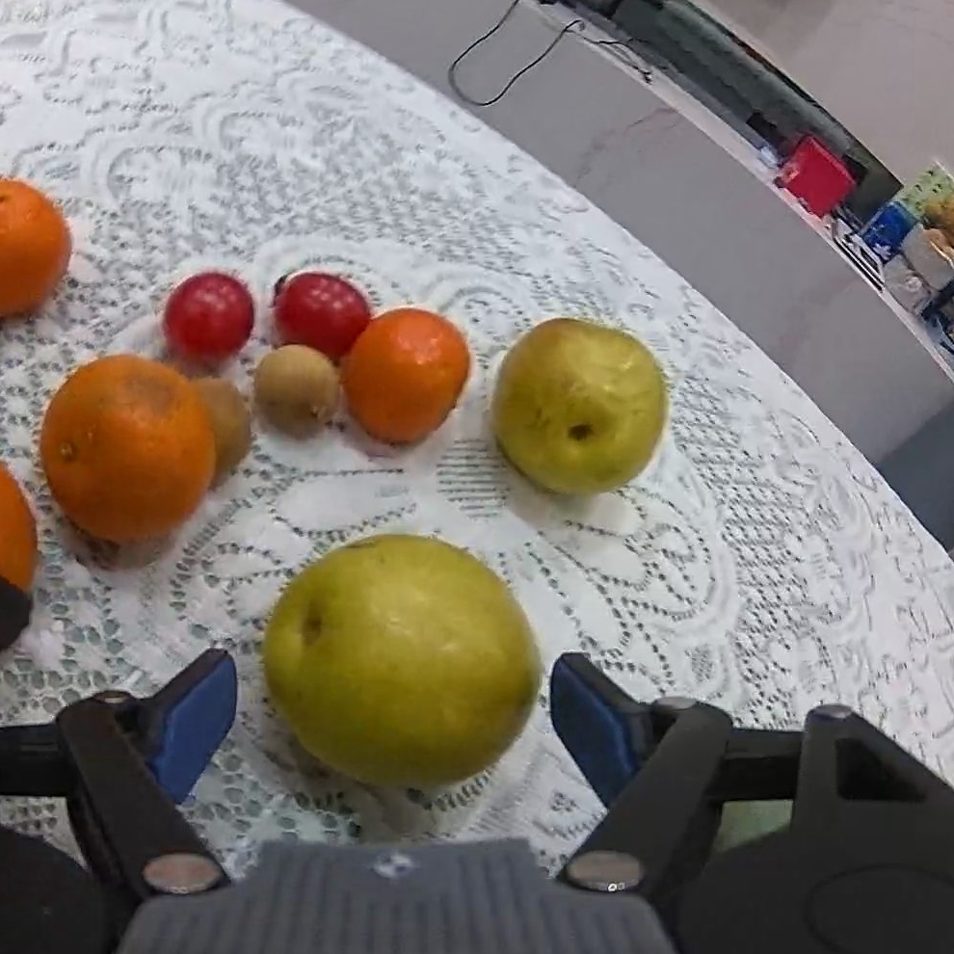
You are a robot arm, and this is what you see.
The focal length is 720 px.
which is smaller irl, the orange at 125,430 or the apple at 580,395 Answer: The orange.
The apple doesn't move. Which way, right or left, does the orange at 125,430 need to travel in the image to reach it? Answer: Right.
